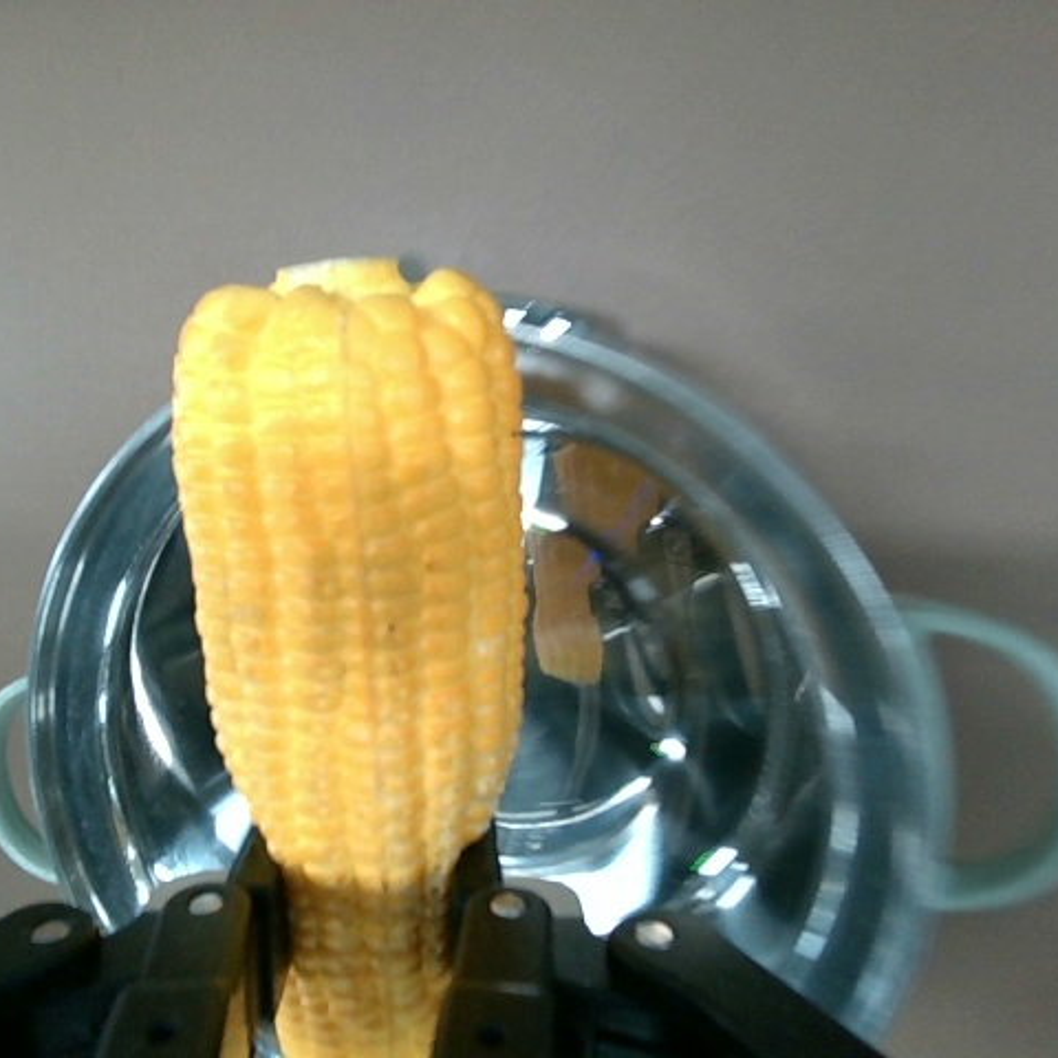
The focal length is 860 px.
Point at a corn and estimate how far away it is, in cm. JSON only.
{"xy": [358, 640], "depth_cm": 11.5}
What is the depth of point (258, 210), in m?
0.347
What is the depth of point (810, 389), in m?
0.297
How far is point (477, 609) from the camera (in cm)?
11.9
